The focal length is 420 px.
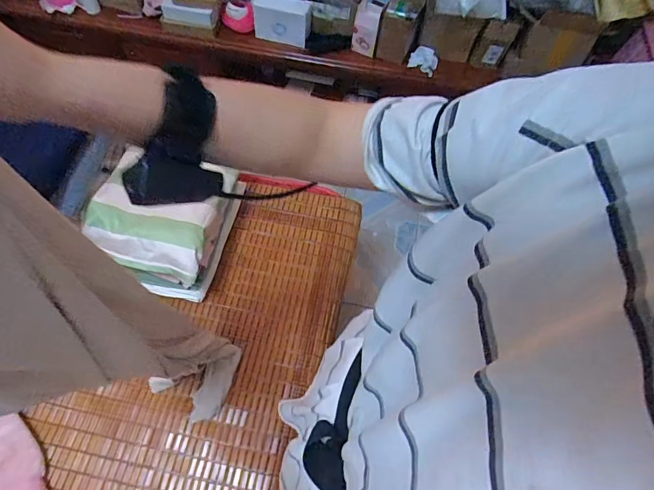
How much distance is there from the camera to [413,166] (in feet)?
0.964

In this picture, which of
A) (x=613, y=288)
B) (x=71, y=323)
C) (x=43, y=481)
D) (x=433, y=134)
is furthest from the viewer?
(x=43, y=481)

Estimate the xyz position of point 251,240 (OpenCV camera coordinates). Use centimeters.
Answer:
(-18.5, -1.3, 101.0)

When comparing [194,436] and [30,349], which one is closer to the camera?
[30,349]

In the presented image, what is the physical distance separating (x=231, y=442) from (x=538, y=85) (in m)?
0.800

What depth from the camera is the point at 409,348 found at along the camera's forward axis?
0.300 m

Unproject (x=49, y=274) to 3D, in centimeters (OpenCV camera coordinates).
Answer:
(-23.6, 2.4, 34.6)

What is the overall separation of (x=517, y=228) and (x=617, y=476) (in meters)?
0.119

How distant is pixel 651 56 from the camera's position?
0.981 meters

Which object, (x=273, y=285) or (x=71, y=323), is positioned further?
(x=273, y=285)

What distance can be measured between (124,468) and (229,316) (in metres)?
0.333

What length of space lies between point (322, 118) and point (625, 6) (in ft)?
3.808

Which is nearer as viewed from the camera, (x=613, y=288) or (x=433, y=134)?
(x=613, y=288)

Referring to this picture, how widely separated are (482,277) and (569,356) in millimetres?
65

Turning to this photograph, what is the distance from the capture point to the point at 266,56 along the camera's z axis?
1.257 metres

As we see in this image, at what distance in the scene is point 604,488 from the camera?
17.0 cm

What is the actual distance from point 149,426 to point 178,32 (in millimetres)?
1081

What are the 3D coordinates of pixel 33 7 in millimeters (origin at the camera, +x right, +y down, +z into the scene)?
(-955, -776, 1289)

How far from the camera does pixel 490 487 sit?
209 millimetres

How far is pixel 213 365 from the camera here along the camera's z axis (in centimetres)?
82.6

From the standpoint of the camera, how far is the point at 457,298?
0.263 meters

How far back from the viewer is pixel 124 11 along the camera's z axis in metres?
1.255

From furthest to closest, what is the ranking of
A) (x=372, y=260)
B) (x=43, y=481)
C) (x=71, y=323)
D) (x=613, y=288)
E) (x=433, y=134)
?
(x=372, y=260), (x=43, y=481), (x=71, y=323), (x=433, y=134), (x=613, y=288)
